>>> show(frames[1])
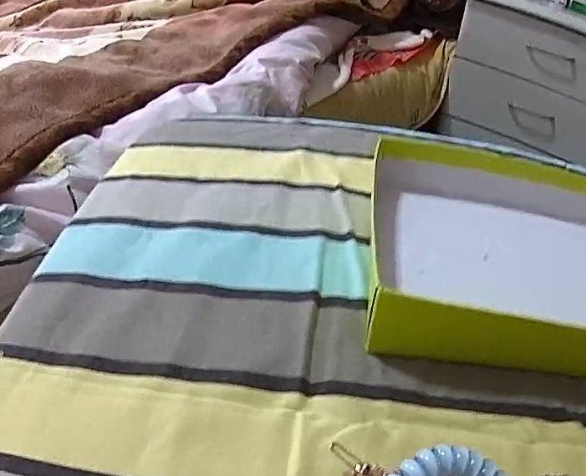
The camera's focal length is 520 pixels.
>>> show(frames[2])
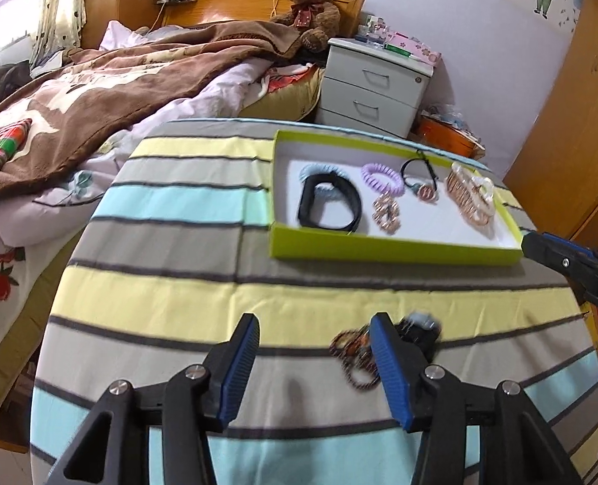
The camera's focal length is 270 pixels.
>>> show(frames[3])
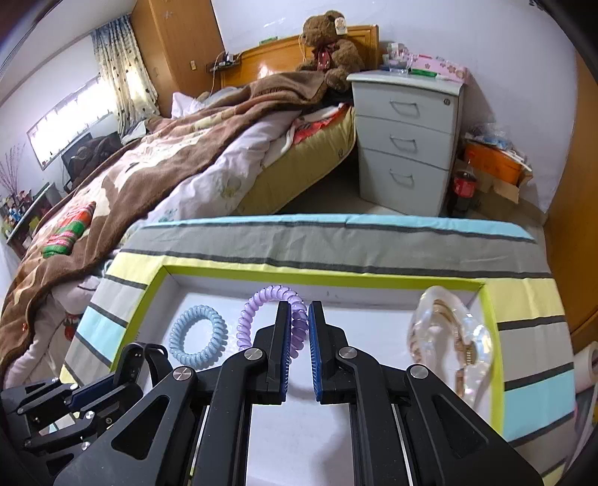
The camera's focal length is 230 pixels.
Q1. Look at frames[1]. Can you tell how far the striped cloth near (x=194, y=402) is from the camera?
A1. It's about 18.8 cm away.

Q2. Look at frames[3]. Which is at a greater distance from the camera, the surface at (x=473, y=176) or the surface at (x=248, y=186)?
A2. The surface at (x=473, y=176), I'd say.

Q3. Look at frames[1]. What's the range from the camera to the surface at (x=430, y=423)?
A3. 18.1 cm, roughly.

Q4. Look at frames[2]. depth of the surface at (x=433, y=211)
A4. Around 27.7 cm.

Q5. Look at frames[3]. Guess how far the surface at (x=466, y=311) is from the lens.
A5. About 11.1 cm from the camera.

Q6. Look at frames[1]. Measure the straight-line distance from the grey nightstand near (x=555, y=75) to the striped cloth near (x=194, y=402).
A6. About 99.6 cm apart.

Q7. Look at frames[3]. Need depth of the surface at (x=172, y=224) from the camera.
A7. 29.8 cm.

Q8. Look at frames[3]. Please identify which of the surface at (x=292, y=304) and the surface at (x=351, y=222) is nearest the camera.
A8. The surface at (x=292, y=304), I think.

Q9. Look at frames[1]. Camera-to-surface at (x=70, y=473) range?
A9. About 16.1 cm from the camera.

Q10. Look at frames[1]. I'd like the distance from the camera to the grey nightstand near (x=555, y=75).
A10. It's 91.5 cm away.

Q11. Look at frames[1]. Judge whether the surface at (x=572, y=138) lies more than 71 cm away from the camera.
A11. yes

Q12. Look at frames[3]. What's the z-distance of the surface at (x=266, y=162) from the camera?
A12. Close to 63.7 cm.

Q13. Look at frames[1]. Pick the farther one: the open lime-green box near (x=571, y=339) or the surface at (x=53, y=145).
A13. The surface at (x=53, y=145), it's more distant.

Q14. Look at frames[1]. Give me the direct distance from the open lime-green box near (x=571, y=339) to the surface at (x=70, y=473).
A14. 20.4 cm

